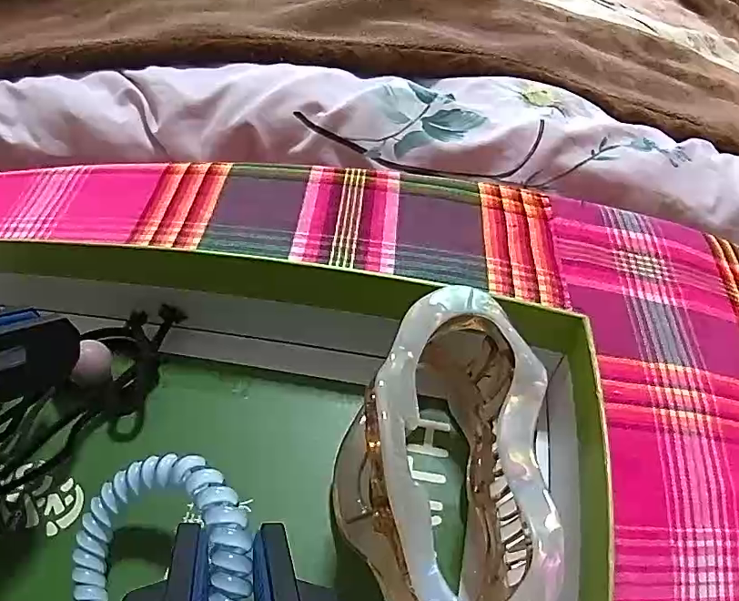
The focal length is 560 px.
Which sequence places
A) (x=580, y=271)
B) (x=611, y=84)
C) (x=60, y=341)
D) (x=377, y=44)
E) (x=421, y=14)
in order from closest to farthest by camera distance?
(x=60, y=341)
(x=580, y=271)
(x=377, y=44)
(x=611, y=84)
(x=421, y=14)

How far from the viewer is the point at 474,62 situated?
0.470 m

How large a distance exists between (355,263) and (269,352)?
0.056 m

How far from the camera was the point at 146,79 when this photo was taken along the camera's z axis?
42.2 centimetres

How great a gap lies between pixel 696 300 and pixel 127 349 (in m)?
0.235

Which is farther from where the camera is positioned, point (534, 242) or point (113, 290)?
point (534, 242)

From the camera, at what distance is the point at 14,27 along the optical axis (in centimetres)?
49.3

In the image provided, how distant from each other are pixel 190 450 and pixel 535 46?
1.842 ft

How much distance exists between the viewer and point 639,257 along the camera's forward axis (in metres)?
0.236

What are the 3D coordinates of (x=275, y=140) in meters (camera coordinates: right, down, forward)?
(-0.065, -0.121, 0.408)

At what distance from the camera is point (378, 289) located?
15.8cm

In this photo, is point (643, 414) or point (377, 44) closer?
point (643, 414)

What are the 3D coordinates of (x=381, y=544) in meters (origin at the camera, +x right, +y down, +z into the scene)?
(0.004, 0.054, 0.118)

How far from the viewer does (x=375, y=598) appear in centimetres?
12.7

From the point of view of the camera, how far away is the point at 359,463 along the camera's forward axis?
0.450ft

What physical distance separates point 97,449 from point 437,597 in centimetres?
10.6

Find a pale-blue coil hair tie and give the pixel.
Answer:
(135, 484)

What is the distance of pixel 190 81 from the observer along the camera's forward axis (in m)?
0.418
